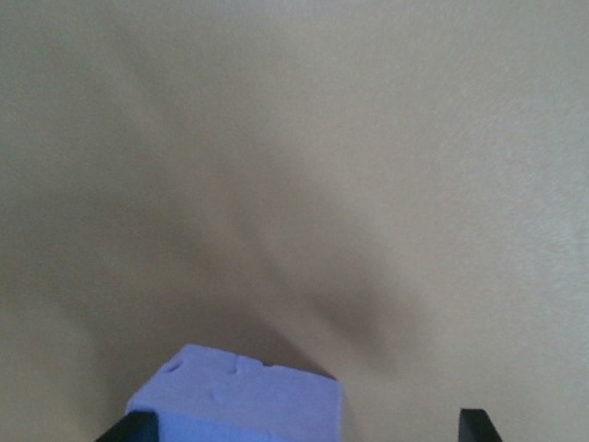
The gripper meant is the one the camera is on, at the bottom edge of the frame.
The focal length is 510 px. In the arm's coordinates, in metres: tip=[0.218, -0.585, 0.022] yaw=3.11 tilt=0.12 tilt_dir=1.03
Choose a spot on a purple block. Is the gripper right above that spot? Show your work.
Purple block: at (249, 429)
Spot straight below the gripper: (310, 433)
Error right in the picture ~ -0.014 m
Error up in the picture ~ 0.013 m
Picture right, in the arm's axes = (cos(yaw), sin(yaw)) = (cos(3.11), sin(3.11)) = (-1.000, 0.032)
Picture up, in the arm's axes = (-sin(yaw), cos(yaw)) = (-0.032, -1.000)
Move = error right * picture right + error up * picture up = -0.014 * (-1.000, 0.032) + 0.013 * (-0.032, -1.000) = (0.014, -0.013) m
Goal = tip + move = (0.218, -0.585) + (0.014, -0.013) = (0.232, -0.598) m
Distance to move = sqrt(0.014**2 + (-0.013)**2) = 0.019 m
Lined up (within 0.02 m)? 0.019 < 0.02, so yes
